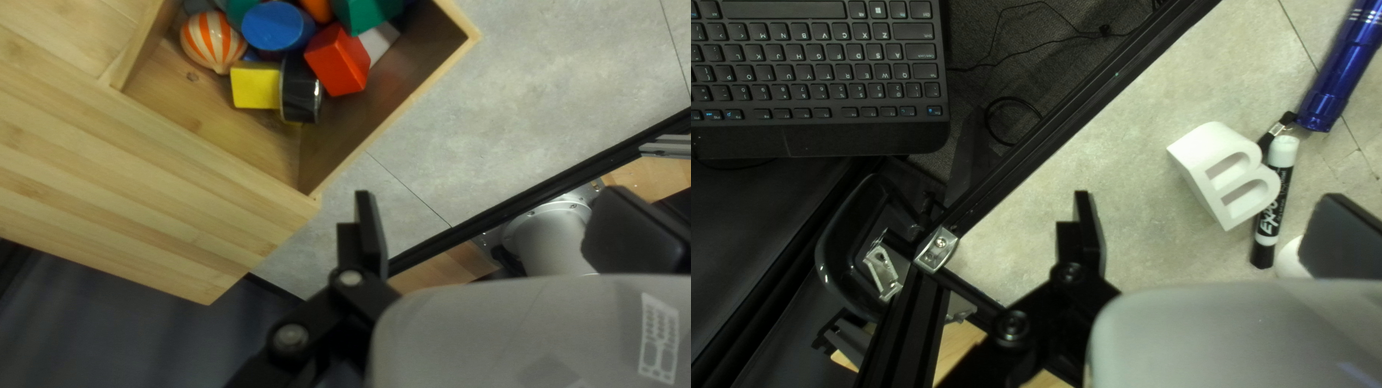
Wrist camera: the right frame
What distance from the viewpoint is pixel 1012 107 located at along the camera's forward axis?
4.070ft

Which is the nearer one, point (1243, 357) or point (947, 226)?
point (1243, 357)

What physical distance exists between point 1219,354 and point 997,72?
1.205m

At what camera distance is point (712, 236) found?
0.528 m

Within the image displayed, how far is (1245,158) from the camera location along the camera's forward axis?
252 millimetres

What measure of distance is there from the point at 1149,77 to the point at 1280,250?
208mm

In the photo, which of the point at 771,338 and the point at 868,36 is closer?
the point at 868,36

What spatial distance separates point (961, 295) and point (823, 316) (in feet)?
1.274

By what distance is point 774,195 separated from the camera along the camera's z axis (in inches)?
24.04

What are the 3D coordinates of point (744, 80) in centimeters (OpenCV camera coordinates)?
(-30.3, -11.9, 40.1)

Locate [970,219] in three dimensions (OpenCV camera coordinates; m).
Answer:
(-0.053, 0.020, 0.305)

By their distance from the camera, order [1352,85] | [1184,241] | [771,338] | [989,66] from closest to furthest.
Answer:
[1352,85] → [1184,241] → [771,338] → [989,66]

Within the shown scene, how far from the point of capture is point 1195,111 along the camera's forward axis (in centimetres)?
27.4

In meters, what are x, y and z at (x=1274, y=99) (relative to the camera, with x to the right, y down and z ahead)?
(0.170, -0.068, 0.276)

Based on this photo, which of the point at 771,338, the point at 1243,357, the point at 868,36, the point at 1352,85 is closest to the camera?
the point at 1243,357

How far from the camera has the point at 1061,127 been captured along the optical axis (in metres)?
0.277

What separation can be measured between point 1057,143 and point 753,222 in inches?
20.81

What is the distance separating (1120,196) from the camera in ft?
0.995

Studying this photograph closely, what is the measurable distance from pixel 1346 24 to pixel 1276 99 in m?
0.058

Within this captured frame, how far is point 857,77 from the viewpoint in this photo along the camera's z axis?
0.408 meters

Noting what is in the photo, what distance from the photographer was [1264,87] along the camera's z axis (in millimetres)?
270

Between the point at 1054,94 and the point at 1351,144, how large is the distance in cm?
99.0

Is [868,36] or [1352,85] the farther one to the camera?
[868,36]
